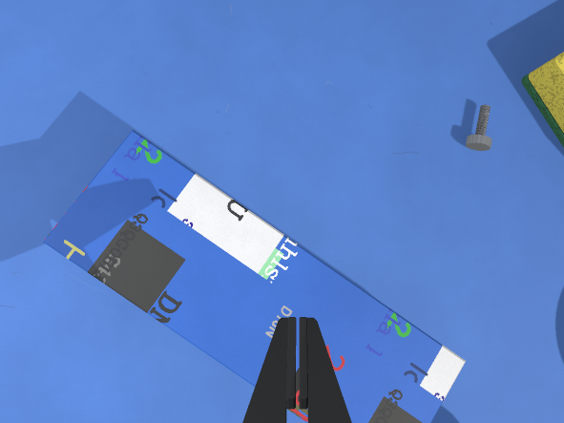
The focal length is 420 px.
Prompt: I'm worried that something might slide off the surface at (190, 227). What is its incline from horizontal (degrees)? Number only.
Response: 0

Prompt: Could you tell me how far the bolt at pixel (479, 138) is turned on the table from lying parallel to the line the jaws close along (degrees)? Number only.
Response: 76

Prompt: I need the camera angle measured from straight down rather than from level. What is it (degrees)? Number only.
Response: 6

